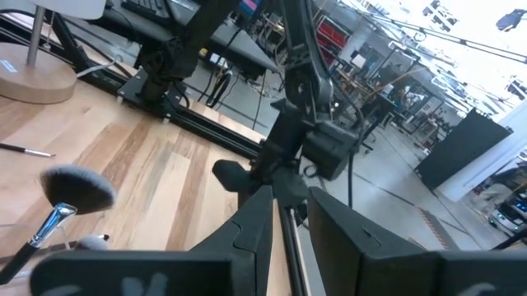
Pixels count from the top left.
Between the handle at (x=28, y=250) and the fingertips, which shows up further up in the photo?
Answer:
The fingertips
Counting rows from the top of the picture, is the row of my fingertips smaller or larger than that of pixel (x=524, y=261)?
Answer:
Smaller
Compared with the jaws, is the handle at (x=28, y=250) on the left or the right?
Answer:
left
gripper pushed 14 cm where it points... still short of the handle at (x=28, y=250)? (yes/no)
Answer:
No
